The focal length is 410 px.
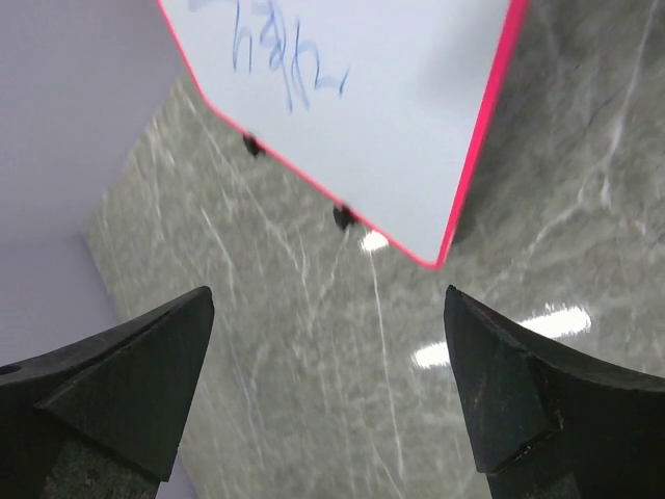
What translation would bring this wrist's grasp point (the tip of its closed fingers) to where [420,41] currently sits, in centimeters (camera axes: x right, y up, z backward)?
(4.4, 11.8, -4.7)

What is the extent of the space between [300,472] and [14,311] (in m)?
0.660

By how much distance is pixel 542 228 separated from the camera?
0.326 metres

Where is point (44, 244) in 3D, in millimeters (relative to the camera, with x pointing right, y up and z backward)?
(-651, 6, -885)

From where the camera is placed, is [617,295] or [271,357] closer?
[617,295]

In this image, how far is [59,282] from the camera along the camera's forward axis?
878 mm

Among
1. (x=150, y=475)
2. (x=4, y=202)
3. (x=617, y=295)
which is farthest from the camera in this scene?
(x=4, y=202)

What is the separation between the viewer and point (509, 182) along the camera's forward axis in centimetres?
33.2

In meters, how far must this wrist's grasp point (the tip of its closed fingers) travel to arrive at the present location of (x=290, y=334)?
0.418

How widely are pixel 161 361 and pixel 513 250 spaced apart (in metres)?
0.306

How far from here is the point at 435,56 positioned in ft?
0.644

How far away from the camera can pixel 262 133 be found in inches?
17.08

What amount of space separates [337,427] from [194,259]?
1.107 ft

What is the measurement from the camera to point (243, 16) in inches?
11.57

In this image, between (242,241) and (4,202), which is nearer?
(242,241)

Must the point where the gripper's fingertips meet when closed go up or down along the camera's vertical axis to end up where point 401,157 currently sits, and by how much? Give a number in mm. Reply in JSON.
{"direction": "up", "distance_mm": 80}

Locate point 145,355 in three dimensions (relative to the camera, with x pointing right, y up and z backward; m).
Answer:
(-0.048, -0.026, -0.100)

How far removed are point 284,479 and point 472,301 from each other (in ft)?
2.115

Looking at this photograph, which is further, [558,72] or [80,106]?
[80,106]

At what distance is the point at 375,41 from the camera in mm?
218

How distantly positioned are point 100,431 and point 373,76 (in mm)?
221

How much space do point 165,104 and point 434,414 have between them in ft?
1.827

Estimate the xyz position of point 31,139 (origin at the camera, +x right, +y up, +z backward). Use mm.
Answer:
(-429, 150, -560)

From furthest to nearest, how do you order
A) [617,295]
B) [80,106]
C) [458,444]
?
1. [80,106]
2. [458,444]
3. [617,295]

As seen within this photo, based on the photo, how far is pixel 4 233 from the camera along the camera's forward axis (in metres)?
0.779

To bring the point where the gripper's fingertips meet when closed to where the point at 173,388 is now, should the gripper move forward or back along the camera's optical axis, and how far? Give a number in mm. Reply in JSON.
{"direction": "back", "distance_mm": 34}

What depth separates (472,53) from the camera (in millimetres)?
180
